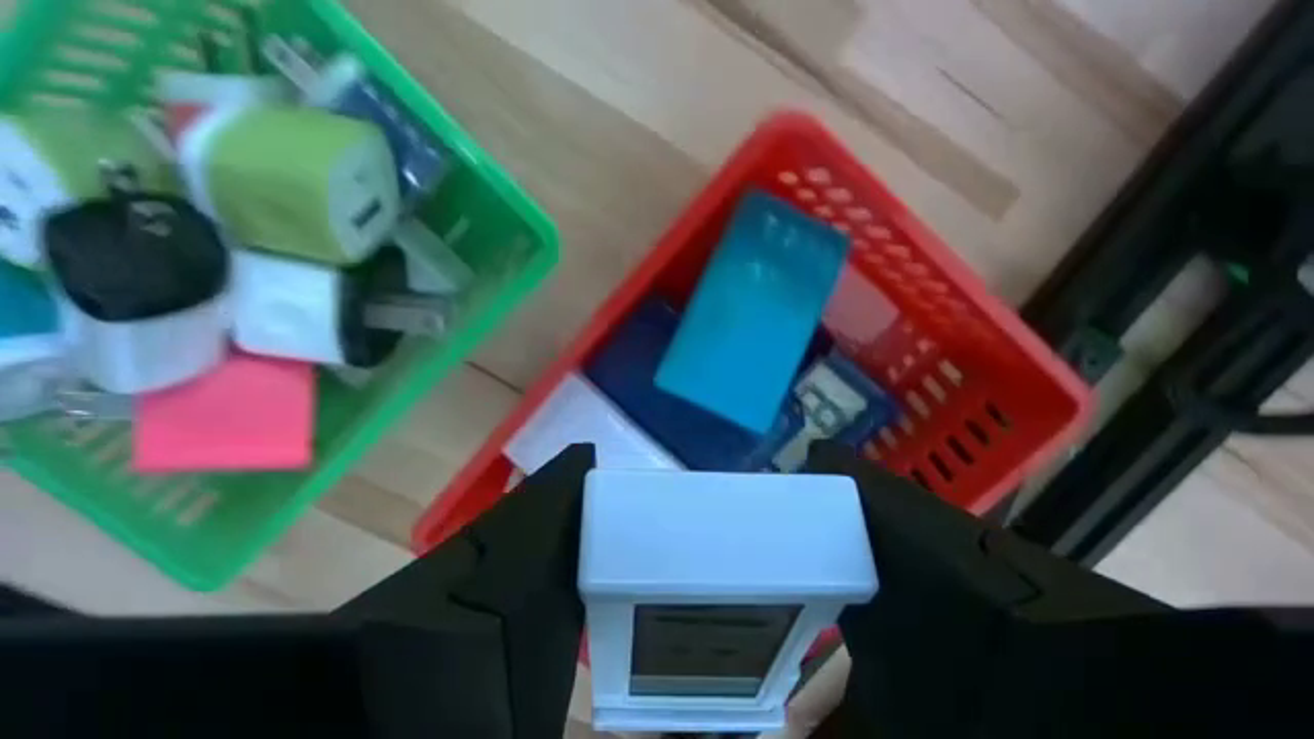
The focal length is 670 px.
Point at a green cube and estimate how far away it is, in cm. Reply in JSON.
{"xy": [308, 183], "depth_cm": 16.3}
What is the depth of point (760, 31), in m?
0.19
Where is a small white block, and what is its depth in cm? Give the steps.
Location: (717, 538)
Endpoints: (581, 599), (852, 604)
Size in pixels = sqrt((852 - 581)^2 + (604 - 599)^2) = 271 px
Physical size: about 3.4 cm
Depth = focal length * physical size / size in pixels = 670 * 3.4 / 271 = 8.4 cm
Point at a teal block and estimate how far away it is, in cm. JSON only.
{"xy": [750, 308], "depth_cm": 18.2}
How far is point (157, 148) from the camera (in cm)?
16.6
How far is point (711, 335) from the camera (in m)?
0.18
